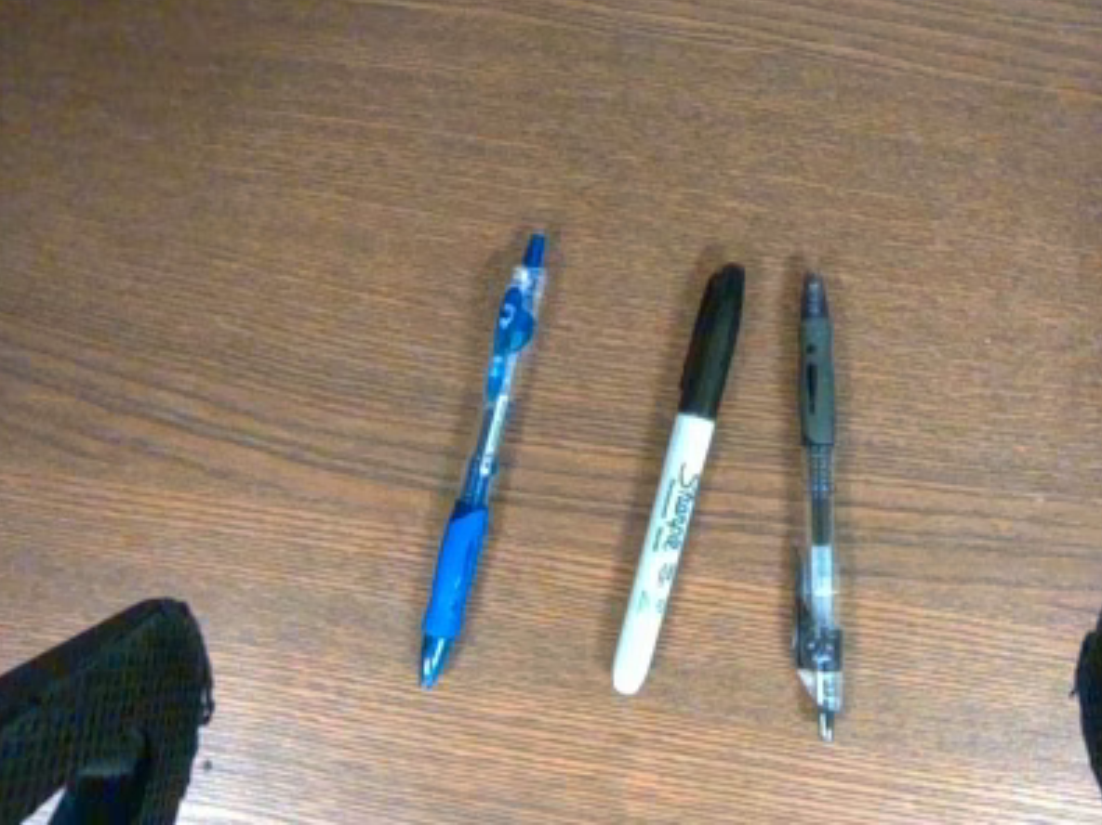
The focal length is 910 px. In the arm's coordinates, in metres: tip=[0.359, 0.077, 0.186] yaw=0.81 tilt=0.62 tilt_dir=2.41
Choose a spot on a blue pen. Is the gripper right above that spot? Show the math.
Blue pen: pixel (461, 550)
Going straight down, the gripper lands at: (663, 536)
Error right in the image ≈ -0.061 m
Error up in the image ≈ -0.006 m
Image right, in the arm's axes = (cos(yaw), sin(yaw)) = (cos(0.81), sin(0.81)) = (0.689, 0.724)
Image up, in the arm's axes = (-sin(yaw), cos(yaw)) = (-0.724, 0.689)
Move = error right * image right + error up * image up = -0.061 * (0.689, 0.724) + (-0.006) * (-0.724, 0.689) = (-0.038, -0.048) m
Target = tip + move = (0.359, 0.077) + (-0.038, -0.048) = (0.321, 0.029) m
Distance to move = sqrt((-0.038)^2 + (-0.048)^2) = 0.061 m
Lined up (within 0.02 m)? 0.061 >= 0.02, so no
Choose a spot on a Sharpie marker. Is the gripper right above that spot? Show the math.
Sharpie marker: pixel (721, 307)
Going straight down, the gripper lands at: (663, 536)
Error right in the image ≈ 0.018 m
Error up in the image ≈ 0.071 m
Image right, in the arm's axes = (cos(yaw), sin(yaw)) = (cos(0.81), sin(0.81)) = (0.689, 0.724)
Image up, in the arm's axes = (-sin(yaw), cos(yaw)) = (-0.724, 0.689)
Move = error right * image right + error up * image up = 0.018 * (0.689, 0.724) + 0.071 * (-0.724, 0.689) = (-0.039, 0.062) m
Target = tip + move = (0.359, 0.077) + (-0.039, 0.062) = (0.320, 0.139) m
Distance to move = sqrt((-0.039)^2 + 0.062^2) = 0.073 m
Lined up (within 0.02 m)? 0.073 >= 0.02, so no
